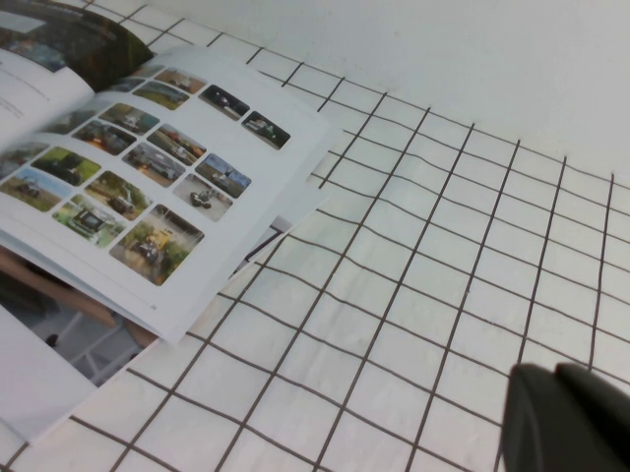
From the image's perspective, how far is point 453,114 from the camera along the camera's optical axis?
2.062 feet

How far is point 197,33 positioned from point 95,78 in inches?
5.83

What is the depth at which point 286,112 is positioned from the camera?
1.819 ft

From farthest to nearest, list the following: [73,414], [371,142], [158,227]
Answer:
[371,142]
[158,227]
[73,414]

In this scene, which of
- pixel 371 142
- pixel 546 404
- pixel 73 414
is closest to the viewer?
pixel 546 404

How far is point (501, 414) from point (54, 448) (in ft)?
0.891

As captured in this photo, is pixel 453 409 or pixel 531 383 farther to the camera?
pixel 453 409

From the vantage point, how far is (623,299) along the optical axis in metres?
0.490

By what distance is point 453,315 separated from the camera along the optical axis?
443 mm

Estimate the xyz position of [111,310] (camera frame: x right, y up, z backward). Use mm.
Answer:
(-130, -40, -388)

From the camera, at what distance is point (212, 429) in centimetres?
35.0

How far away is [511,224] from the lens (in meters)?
0.527

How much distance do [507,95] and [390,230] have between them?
0.215 m

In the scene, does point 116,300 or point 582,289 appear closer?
point 116,300

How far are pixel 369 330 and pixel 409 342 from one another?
0.029 meters

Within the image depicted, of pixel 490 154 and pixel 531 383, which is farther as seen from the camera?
pixel 490 154

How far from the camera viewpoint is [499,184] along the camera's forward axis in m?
0.563

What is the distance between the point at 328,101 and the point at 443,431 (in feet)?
1.169

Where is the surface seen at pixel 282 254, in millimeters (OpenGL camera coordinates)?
(-24, -4, -453)

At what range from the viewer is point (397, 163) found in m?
0.556

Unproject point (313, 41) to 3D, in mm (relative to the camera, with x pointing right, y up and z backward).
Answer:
(1, 221, -638)

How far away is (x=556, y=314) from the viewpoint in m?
0.464

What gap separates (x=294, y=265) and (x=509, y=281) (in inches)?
6.84
